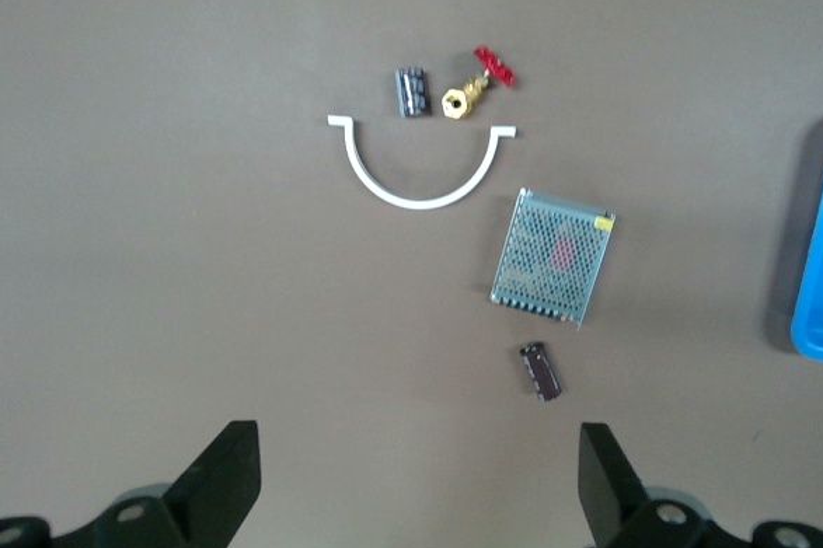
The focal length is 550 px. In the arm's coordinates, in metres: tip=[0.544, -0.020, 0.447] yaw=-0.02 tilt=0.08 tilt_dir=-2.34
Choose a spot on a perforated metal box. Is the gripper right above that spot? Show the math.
Perforated metal box: pixel (555, 241)
Spot straight below the gripper: (464, 244)
Offset right in the picture ≈ 0.098 m
Offset up in the picture ≈ 0.006 m
Picture right, in the arm's axes = (cos(yaw), sin(yaw)) = (cos(-0.02), sin(-0.02)) = (1.000, -0.020)
Picture up, in the arm's axes = (-sin(yaw), cos(yaw)) = (0.020, 1.000)
Move = offset right × picture right + offset up × picture up = 0.098 × (1.000, -0.020) + 0.006 × (0.020, 1.000) = (0.098, 0.004) m
Target = tip + move = (0.544, -0.020) + (0.098, 0.004) = (0.642, -0.016) m
Distance to move = √(0.098² + 0.004²) = 0.098 m
Lined up (within 0.02 m)? 0.098 ≥ 0.02, so no
